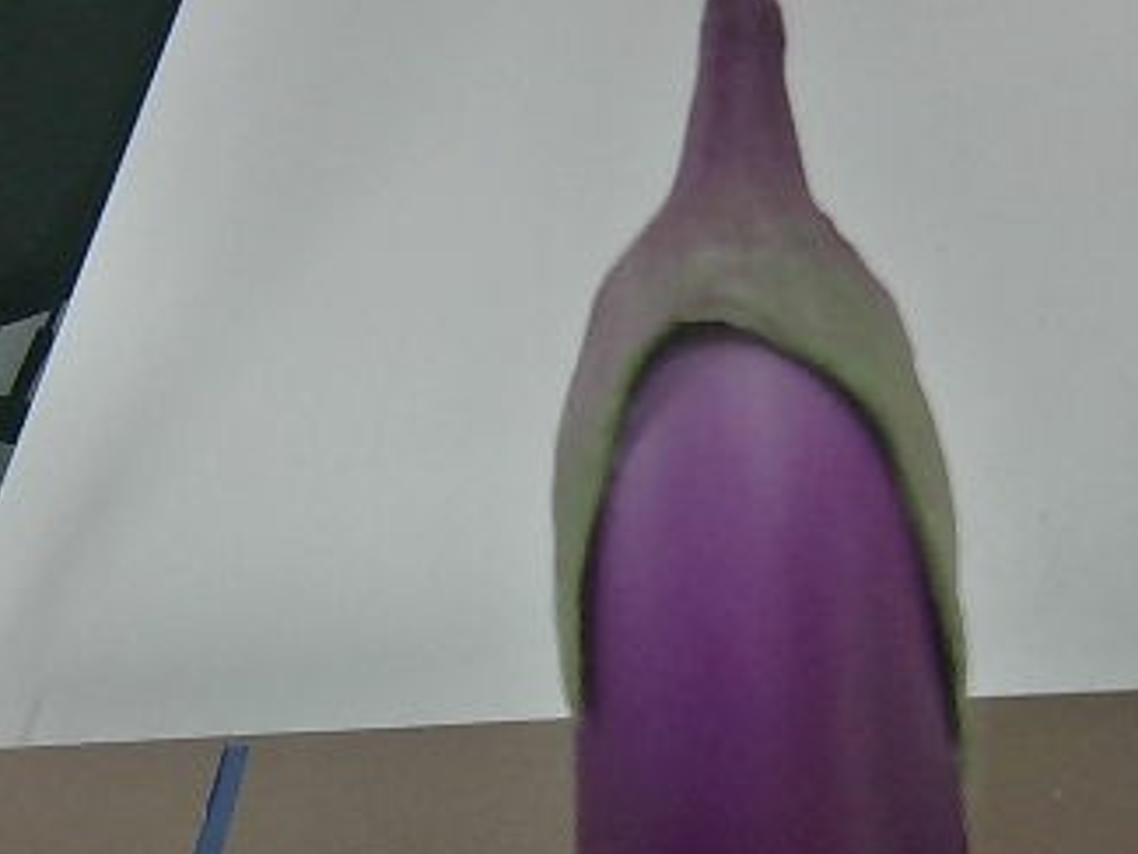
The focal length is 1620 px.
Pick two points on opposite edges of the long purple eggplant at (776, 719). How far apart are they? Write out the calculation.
True size: about 2.9 cm
Edge pixels: (578, 725), (956, 714)
Size in the image = sqrt((956 - 578)^2 + (725 - 714)^2) = 378 px
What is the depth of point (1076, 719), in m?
0.270
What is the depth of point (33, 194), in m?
1.705
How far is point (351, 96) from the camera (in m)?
0.723
